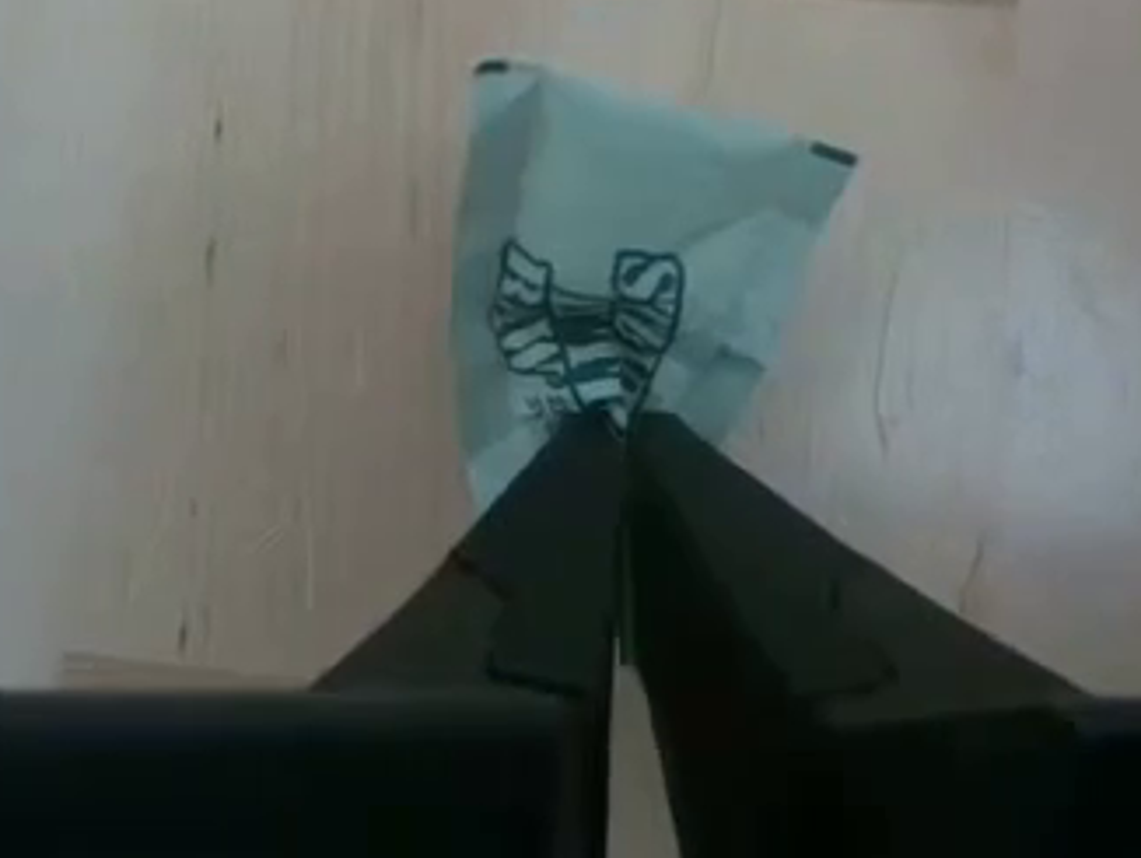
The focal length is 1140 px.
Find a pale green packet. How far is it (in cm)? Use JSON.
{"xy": [642, 204], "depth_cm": 10.4}
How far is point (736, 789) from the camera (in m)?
0.071
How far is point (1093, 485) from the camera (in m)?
0.097
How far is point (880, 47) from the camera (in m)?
0.103
